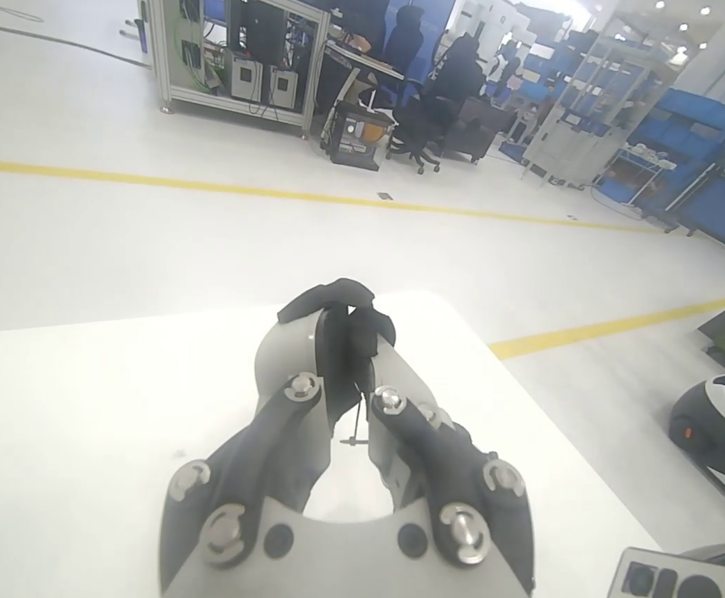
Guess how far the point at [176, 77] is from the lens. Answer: ~246 centimeters.
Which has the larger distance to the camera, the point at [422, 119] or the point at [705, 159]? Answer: The point at [705, 159].
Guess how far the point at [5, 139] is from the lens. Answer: ~165 centimeters.
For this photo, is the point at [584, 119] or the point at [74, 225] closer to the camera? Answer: The point at [74, 225].
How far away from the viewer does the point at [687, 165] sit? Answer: ~515 centimeters.
